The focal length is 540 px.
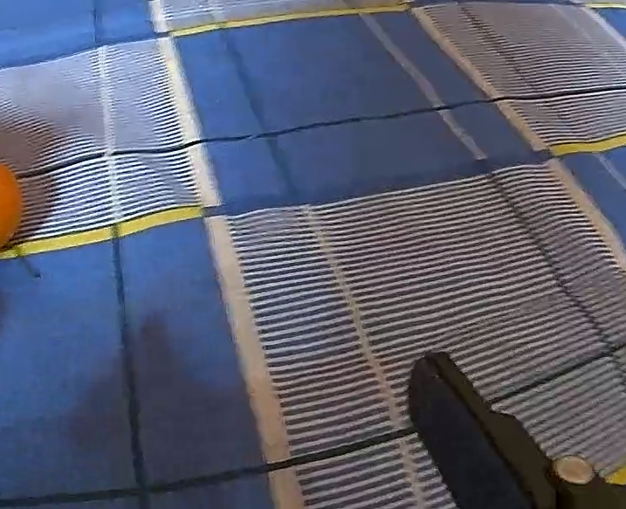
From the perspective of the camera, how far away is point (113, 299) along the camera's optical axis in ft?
0.621

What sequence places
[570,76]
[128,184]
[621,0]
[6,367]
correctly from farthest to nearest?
[621,0] → [570,76] → [128,184] → [6,367]

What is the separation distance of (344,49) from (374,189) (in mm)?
118

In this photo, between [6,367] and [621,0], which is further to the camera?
[621,0]

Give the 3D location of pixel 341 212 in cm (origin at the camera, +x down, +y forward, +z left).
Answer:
(-1.7, 22.6, -1.2)

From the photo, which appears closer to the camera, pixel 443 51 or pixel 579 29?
pixel 443 51

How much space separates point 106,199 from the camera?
0.221 m

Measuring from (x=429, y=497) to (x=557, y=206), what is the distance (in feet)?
0.492

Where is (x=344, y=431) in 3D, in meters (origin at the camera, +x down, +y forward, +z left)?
(0.056, 0.165, -0.012)

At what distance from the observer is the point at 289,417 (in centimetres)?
16.7

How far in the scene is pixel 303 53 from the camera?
30.0 centimetres

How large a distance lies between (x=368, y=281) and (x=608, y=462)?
11.7 cm

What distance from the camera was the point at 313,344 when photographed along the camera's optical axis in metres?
0.184

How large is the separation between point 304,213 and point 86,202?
3.75 inches

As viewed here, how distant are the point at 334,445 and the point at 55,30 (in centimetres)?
31.1

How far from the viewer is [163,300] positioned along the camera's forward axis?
191 millimetres

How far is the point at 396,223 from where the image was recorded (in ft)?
0.735

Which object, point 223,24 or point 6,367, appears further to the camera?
point 223,24

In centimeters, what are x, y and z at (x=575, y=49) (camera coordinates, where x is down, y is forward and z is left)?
(-13.9, 33.8, -19.9)

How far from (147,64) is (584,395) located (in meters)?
0.278

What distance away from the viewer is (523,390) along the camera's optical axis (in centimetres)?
17.8

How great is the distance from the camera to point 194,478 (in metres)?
0.151

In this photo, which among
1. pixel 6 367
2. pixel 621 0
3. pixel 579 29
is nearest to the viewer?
pixel 6 367
